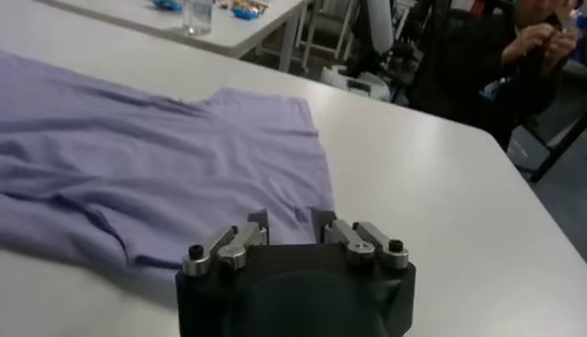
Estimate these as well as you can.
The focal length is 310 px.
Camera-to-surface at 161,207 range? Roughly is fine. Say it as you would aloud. Twenty-nine centimetres
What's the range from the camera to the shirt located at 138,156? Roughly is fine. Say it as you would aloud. Thirty-five centimetres
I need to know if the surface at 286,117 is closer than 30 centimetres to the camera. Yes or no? No
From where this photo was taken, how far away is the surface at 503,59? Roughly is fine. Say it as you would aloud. One hundred fifteen centimetres
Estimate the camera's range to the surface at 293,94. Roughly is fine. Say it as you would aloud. Fifty-seven centimetres
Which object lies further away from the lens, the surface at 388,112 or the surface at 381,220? The surface at 388,112
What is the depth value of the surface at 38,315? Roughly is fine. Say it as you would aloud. Twenty centimetres
